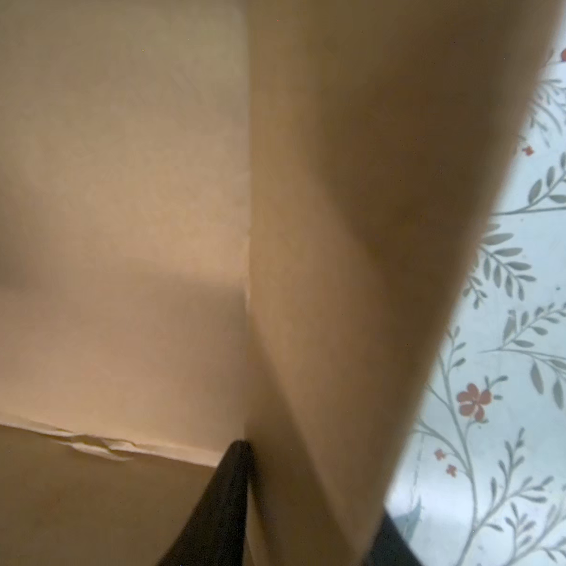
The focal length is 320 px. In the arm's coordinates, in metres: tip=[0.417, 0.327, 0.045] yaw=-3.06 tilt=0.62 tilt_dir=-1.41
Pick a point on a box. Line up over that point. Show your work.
Box: pixel (173, 199)
Where the gripper would land: (291, 424)
Error right in the image ≈ -0.027 m
Error up in the image ≈ 0.066 m
Image right, in the arm's axes = (cos(yaw), sin(yaw)) = (cos(-3.06), sin(-3.06)) = (-0.997, -0.082)
Image up, in the arm's axes = (-sin(yaw), cos(yaw)) = (0.082, -0.997)
Move = error right × image right + error up × image up = -0.027 × (-0.997, -0.082) + 0.066 × (0.082, -0.997) = (0.032, -0.064) m
New position = tip + move = (0.417, 0.327) + (0.032, -0.064) = (0.449, 0.263) m
Length of the move = √(0.032² + (-0.064)²) = 0.072 m
Lined up already (within 0.02 m)? 0.072 ≥ 0.02, so no
